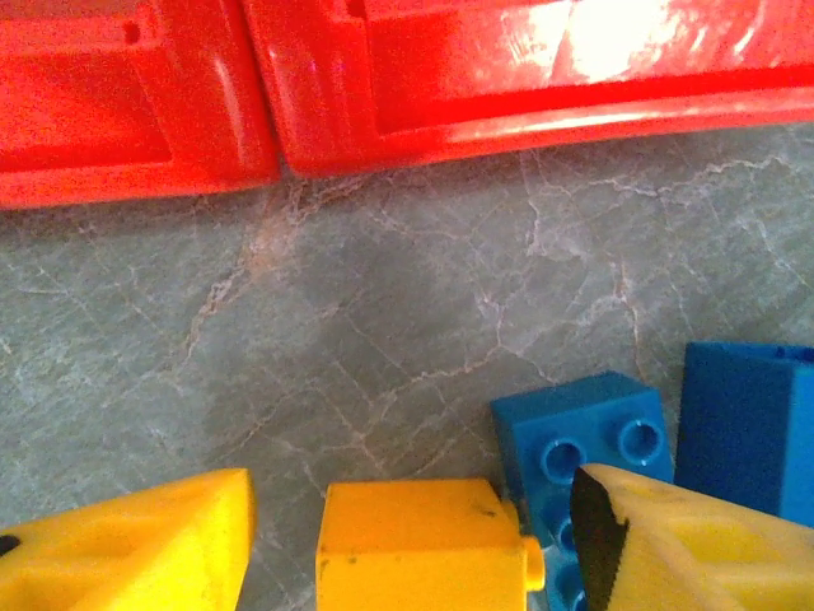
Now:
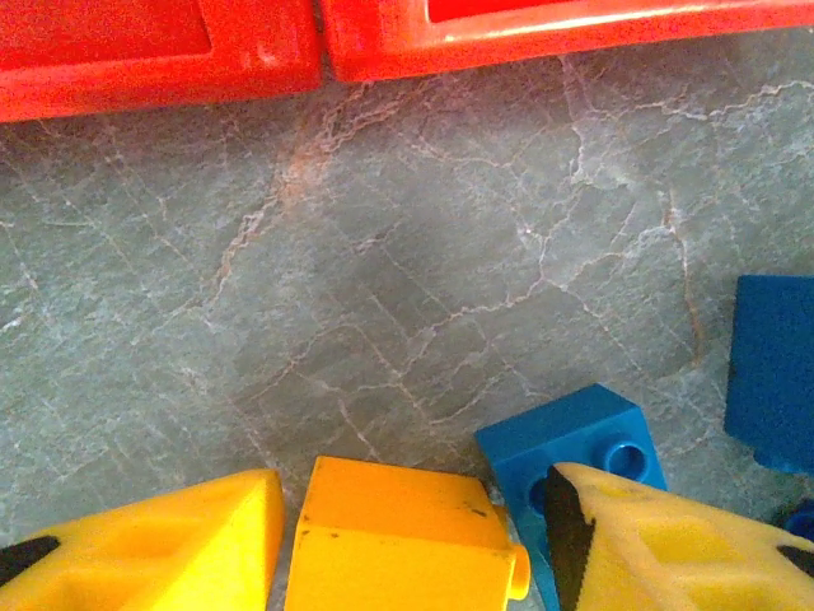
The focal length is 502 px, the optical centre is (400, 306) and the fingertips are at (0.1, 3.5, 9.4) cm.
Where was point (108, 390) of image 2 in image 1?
[78, 450]
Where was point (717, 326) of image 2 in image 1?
[667, 390]
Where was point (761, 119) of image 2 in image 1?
[707, 195]
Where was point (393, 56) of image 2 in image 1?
[346, 160]
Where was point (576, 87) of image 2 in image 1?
[532, 164]
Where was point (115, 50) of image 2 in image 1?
[83, 158]
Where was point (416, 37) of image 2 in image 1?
[367, 144]
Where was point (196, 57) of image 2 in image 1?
[157, 165]
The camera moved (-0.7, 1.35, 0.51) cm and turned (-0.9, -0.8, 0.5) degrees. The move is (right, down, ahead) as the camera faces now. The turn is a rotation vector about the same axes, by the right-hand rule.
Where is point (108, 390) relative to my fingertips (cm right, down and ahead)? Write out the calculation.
Same point in image 1: (78, 450)
Lens distortion: small
Corrected for the turn = (78, 450) rotated by (0.9, 0.8, -0.5) degrees = (90, 443)
Shift in y = 443 − 390 = 53 px
Pixels from centre = 443 − 306 = 137 px
Depth = (focal length × move down − pixels from centre × move ahead) / shift = (502 × 1.35 − 137 × 0.51) / 53 = (677.7 − 69.87) / 53 = 607.83 / 53 = 11.5 cm
Right of the camera = (x − centre x) × depth / focal length = (108 − 400) × 11.5 / 502 = -6.7 cm
Down from the camera = (y − centre y) × depth / focal length = (390 − 306) × 11.5 / 502 = 1.9 cm
Offset = (right, down, depth) − fingertips = (-6.7, 1.9, 11.5) − (0.1, 3.5, 9.4) = (-6.8, -1.6, 2.1) cm
If I closed now, would that point be between the fingertips? no
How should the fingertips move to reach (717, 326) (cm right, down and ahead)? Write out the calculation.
Same point in image 1: (667, 390)
Lens distortion: small
Corrected for the turn = (667, 390) rotated by (0.9, 0.8, -0.5) degrees = (676, 380)
Shift in y = 380 − 326 = 54 px
Pixels from centre = 380 − 306 = 74 px
Depth = (focal length × move down − pixels from centre × move ahead) / shift = (502 × 1.35 − 74 × 0.51) / 54 = (677.7 − 37.74) / 54 = 639.96 / 54 = 11.9 cm
Right of the camera = (x − centre x) × depth / focal length = (717 − 400) × 11.9 / 502 = 7.5 cm
Down from the camera = (y − centre y) × depth / focal length = (326 − 306) × 11.9 / 502 = 0.5 cm
Offset = (right, down, depth) − fingertips = (7.5, 0.5, 11.9) − (0.1, 3.5, 9.4) = (7.4, -3.0, 2.5) cm
If I closed now, would that point be between the fingertips? no
